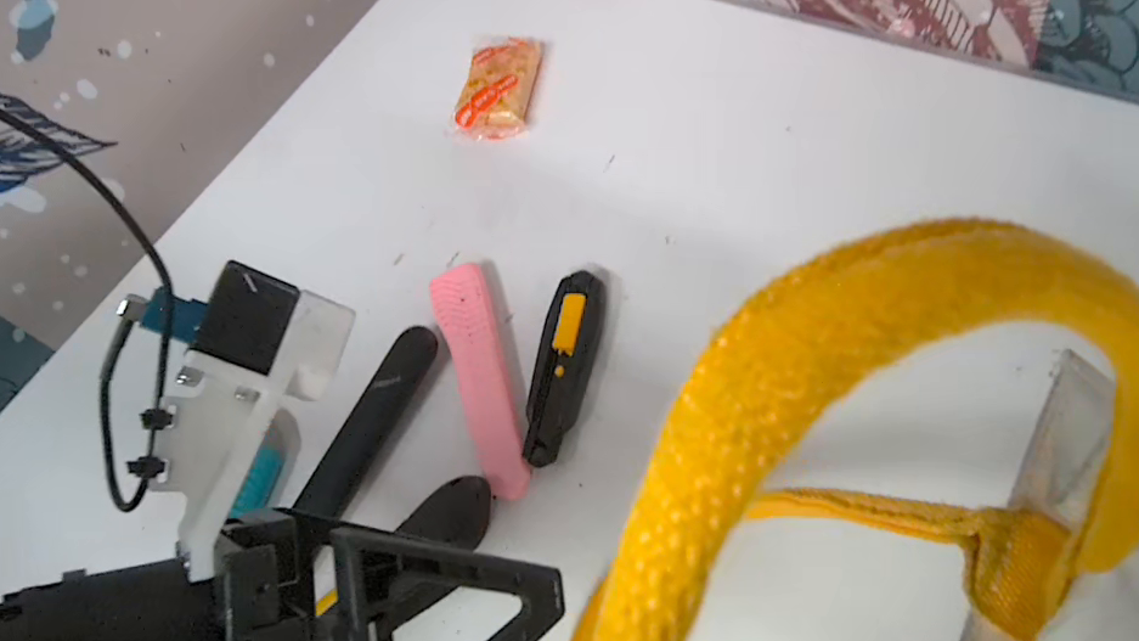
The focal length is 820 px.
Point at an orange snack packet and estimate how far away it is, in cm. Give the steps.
Position in the image: (490, 116)
Edges: (487, 137), (508, 37)
Apparent size = sqrt((508 - 487)**2 + (137 - 37)**2) = 102 px
Actual size ~ 7.5 cm
Depth = focal length * actual size / apparent size = 820 * 7.5 / 102 = 60.3 cm
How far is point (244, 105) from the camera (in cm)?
70.5
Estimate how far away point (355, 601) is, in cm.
22.4
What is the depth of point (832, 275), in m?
0.086
